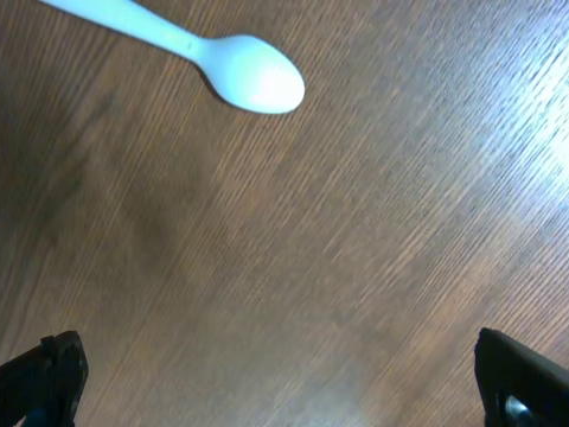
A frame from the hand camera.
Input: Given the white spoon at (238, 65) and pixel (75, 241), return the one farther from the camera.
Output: pixel (75, 241)
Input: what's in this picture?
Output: A light bluish-white spoon lies at the top left of a brown wood-grain surface, with black gripper fingertips at the two bottom corners and glare on the right.
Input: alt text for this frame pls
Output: A pale spoon on a dark wood-grain surface, seen from a gripper camera.
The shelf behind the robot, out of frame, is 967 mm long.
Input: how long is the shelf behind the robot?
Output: The shelf is 967 mm long.
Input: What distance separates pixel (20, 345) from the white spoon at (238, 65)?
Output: 24.4 centimeters
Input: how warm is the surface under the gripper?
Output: Can't tell from a photo.
